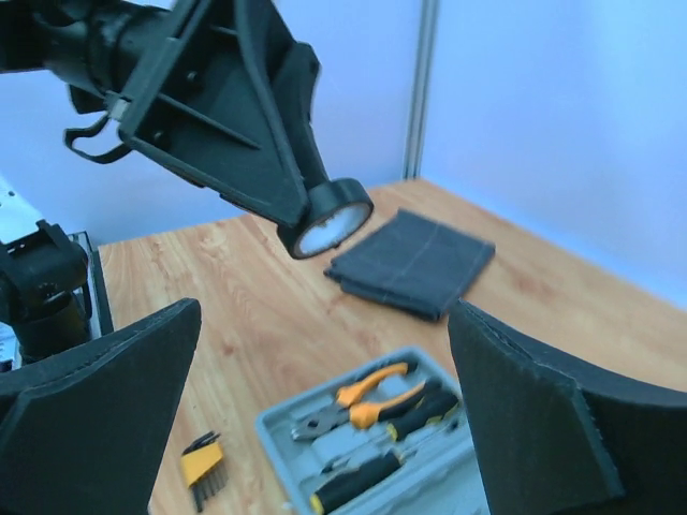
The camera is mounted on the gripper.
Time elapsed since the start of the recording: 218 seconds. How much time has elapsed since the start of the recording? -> The elapsed time is 218 seconds.
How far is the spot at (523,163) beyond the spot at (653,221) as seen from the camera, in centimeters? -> The spot at (523,163) is 16.4 centimeters farther back.
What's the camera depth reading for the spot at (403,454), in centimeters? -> It's 36.7 centimeters away.
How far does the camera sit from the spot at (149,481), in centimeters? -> Roughly 11.2 centimeters.
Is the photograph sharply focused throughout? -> No, the image is somewhat soft and blurry.
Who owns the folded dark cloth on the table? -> The owner of the cloth cannot be determined from the photograph.
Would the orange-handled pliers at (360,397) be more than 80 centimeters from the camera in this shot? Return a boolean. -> false
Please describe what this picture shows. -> The picture shows dark gripper fingers above a wooden table holding a tray of hand tools, a folded dark cloth and a small yellow-and-black item, with black robotic equipment at the left.
